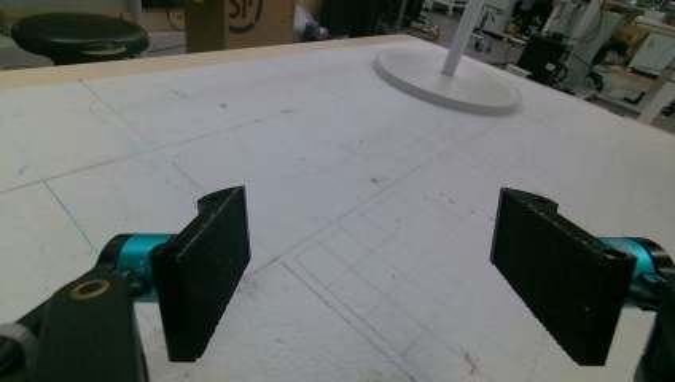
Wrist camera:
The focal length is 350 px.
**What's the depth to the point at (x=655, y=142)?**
Around 46.7 cm.

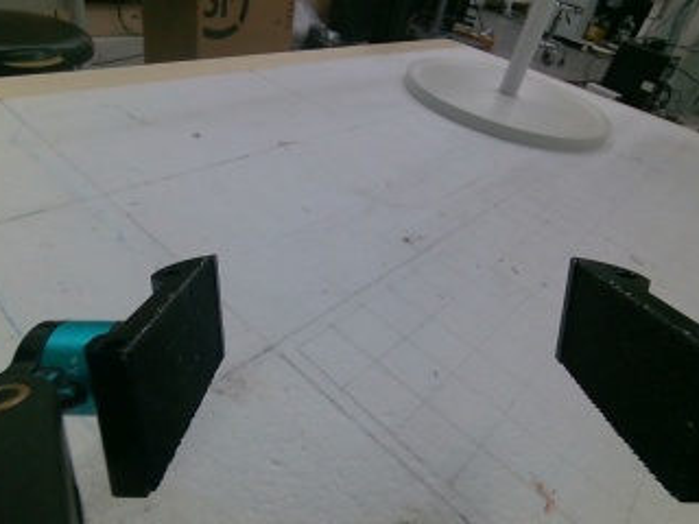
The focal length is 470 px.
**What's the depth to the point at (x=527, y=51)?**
Around 45.9 cm.

